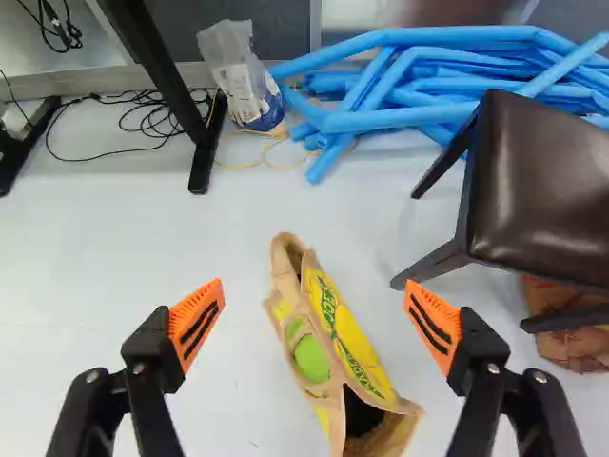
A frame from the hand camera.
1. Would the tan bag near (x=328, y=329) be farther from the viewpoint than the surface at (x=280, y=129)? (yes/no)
no
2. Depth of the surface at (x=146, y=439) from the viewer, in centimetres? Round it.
8
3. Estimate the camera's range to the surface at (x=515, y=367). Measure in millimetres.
669
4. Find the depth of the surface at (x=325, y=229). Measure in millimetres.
838
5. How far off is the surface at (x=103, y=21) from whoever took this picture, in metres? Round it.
0.82
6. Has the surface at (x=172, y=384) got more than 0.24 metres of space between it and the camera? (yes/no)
no
